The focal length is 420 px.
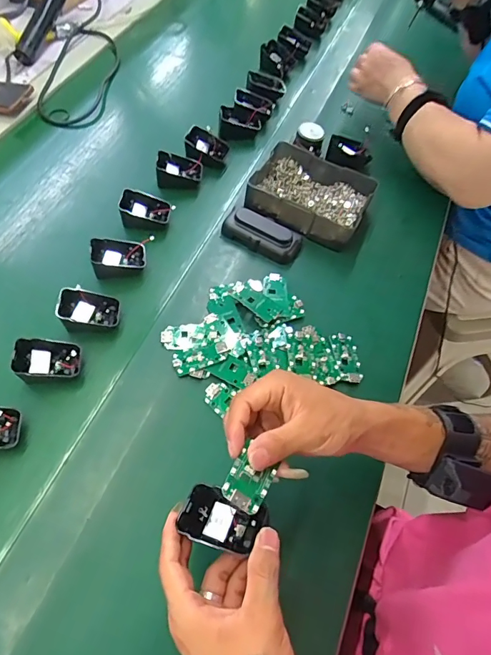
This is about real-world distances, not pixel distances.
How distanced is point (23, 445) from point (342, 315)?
0.405 m

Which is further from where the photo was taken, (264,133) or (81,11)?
(81,11)

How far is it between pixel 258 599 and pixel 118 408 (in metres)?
0.241

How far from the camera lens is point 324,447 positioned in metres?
0.336

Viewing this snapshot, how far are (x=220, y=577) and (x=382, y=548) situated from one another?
0.268 meters

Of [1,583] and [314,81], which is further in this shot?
[314,81]

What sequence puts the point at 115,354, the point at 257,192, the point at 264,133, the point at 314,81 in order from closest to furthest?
the point at 115,354, the point at 257,192, the point at 264,133, the point at 314,81

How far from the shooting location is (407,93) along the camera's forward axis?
0.679 metres

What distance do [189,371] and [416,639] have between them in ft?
1.022

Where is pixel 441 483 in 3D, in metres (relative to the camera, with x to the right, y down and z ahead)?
(0.159, 0.130, 0.359)

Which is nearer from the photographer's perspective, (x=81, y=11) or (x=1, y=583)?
(x=1, y=583)

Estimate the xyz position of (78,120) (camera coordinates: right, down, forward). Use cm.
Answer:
(-29.3, -35.8, 73.0)

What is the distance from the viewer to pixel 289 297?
0.542 m

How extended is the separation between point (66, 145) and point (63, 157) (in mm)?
33

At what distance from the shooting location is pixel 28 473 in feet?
1.328

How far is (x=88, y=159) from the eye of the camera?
661 millimetres

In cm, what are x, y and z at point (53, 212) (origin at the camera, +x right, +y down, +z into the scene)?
(-28.3, -16.8, 60.7)

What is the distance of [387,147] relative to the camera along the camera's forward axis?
70.4 cm

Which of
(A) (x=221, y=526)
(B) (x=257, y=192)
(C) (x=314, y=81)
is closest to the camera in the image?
(A) (x=221, y=526)

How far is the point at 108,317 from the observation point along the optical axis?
501 millimetres

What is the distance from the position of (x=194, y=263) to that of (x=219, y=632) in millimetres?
421

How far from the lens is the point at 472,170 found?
0.630 metres

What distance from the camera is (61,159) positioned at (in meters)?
0.661
